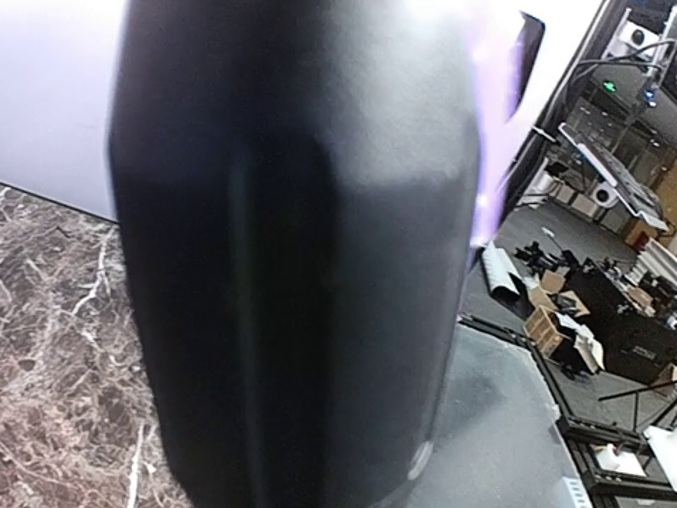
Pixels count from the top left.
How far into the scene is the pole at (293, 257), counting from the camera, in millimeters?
The camera is 38 millimeters from the pole at (293, 257).
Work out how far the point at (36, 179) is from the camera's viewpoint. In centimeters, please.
The depth is 65.3 centimeters.
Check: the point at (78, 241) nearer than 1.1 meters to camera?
Yes.
